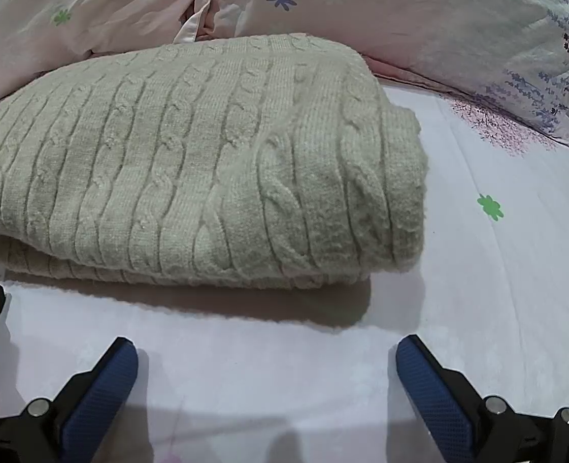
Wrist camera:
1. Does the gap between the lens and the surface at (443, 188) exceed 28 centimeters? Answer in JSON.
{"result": false}
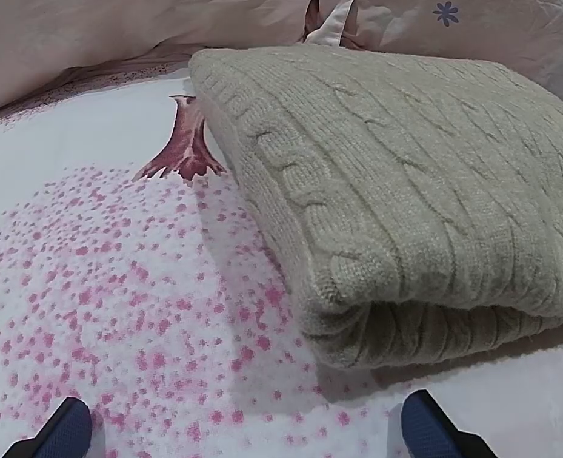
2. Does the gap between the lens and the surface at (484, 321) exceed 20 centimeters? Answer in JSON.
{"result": false}
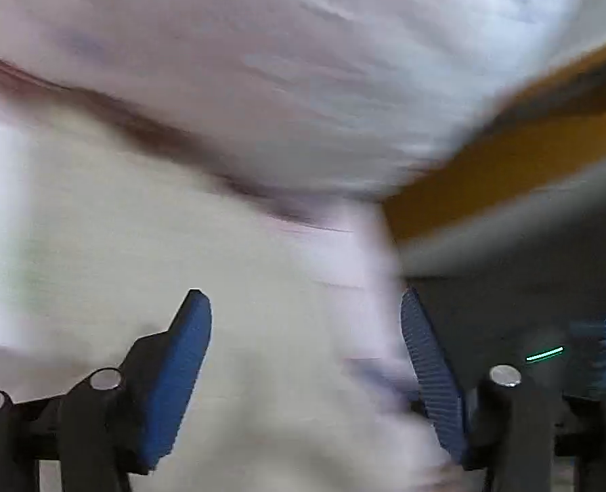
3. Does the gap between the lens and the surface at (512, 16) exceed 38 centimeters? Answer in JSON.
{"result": false}
